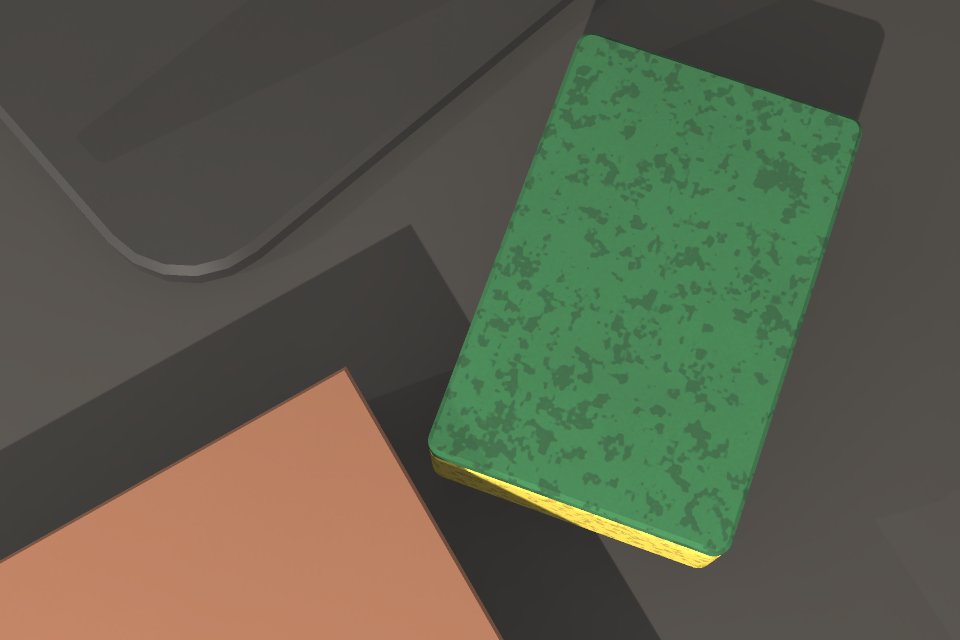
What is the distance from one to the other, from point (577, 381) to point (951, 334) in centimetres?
10.0

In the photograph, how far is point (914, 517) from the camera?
0.356 metres

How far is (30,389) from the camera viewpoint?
36.5 cm

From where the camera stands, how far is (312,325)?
36.9 centimetres

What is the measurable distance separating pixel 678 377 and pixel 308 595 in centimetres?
9.3

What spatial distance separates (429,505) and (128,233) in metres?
0.098

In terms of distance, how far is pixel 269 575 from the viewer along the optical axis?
0.314m

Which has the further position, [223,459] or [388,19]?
[388,19]

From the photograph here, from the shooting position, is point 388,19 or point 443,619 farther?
point 388,19

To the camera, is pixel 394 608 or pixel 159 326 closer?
pixel 394 608

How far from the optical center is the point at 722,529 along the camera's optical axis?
323 mm

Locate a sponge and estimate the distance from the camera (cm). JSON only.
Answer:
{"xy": [646, 301], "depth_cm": 33.7}

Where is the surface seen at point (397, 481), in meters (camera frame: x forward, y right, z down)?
(0.319, -0.017, 0.034)

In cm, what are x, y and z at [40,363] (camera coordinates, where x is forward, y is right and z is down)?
(36.6, -10.7, 1.1)

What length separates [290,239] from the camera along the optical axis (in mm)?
374

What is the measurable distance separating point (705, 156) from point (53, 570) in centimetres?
16.9

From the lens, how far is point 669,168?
34.5 centimetres

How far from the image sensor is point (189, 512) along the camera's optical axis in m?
0.317
